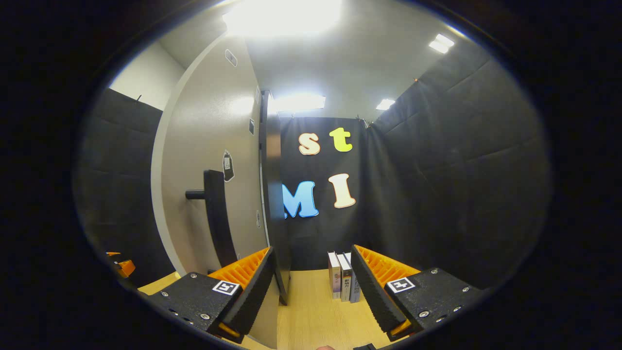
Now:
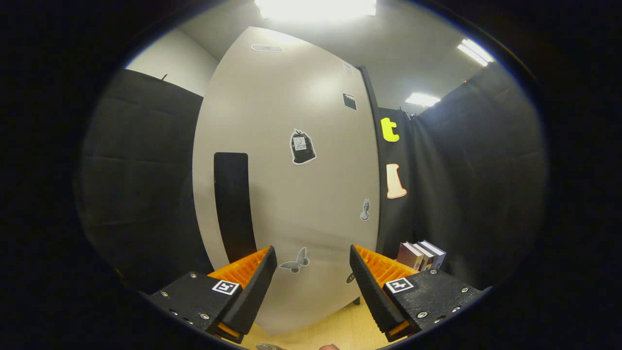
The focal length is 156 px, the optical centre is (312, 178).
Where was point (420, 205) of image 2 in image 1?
[371, 214]
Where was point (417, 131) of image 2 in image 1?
[371, 138]
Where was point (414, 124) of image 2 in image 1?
[369, 132]
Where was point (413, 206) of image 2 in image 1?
[363, 215]
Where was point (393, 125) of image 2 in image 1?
[347, 135]
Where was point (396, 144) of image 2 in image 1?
[349, 153]
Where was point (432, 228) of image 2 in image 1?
[384, 236]
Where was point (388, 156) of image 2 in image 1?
[337, 166]
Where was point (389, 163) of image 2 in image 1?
[338, 173]
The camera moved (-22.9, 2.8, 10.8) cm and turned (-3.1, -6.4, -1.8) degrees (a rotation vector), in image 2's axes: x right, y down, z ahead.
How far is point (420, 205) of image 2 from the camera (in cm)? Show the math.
Same point in image 1: (371, 214)
Lens distortion: too large to triangulate
Depth ≈ 89.9 cm
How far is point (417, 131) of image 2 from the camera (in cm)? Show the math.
Same point in image 1: (371, 138)
Lens distortion: too large to triangulate
Depth ≈ 106.5 cm
